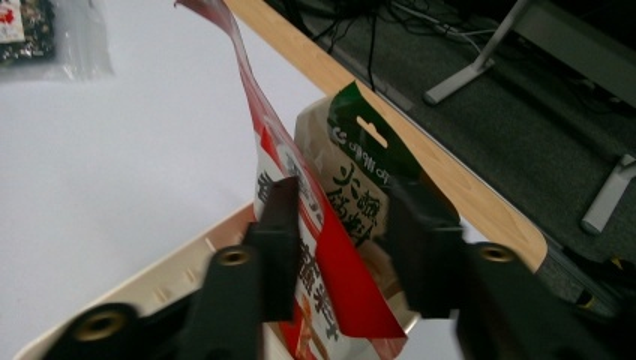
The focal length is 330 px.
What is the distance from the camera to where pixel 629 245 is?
122.0 cm

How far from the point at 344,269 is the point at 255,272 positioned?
0.049m

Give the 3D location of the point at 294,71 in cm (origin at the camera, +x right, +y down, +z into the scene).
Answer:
(-2.9, -14.1, 42.2)

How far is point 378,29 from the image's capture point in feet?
5.394

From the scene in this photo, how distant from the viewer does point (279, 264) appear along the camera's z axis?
2.77 inches

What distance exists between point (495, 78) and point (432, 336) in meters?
1.643

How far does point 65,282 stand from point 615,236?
1.657m

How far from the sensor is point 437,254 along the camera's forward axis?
74 mm

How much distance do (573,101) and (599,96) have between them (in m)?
0.129

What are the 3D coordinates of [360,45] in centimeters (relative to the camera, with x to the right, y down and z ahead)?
(20.6, -64.1, 155.1)

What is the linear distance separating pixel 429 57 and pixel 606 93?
86.9 centimetres

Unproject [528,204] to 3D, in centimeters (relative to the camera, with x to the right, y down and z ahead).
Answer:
(81.3, 9.5, 124.8)

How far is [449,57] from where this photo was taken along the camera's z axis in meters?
1.621

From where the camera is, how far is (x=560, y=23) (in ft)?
4.120

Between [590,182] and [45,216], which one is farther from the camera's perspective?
[590,182]

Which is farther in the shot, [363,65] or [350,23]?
[350,23]

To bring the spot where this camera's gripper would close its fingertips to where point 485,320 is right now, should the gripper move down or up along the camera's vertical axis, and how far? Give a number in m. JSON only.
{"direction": "down", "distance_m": 0.020}

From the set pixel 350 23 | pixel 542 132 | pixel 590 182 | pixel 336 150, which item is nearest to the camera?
pixel 336 150

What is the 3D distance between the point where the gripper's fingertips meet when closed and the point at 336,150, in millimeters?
79

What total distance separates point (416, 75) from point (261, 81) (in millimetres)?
1280

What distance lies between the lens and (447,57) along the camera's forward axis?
5.313ft

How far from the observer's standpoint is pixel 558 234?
119.7cm

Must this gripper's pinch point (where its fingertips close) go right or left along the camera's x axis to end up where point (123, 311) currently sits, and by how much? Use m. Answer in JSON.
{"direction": "left", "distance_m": 0.042}

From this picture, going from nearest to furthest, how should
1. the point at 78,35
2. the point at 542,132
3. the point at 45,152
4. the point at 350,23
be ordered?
the point at 45,152 → the point at 78,35 → the point at 542,132 → the point at 350,23

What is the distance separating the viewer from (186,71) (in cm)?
39.2

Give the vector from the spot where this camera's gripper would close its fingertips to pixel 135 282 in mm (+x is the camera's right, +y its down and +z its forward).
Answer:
(-133, 64, 109)
